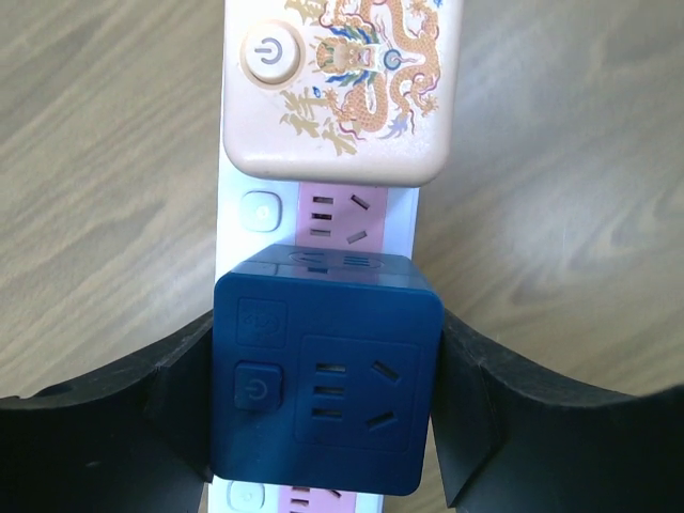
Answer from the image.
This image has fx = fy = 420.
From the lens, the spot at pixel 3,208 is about 20 cm away.
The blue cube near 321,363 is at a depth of 11 cm.
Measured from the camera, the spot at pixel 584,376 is 19 cm away.
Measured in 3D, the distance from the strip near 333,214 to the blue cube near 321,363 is 7 cm.
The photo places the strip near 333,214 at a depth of 16 cm.
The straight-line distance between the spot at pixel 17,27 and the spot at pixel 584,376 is 30 cm.
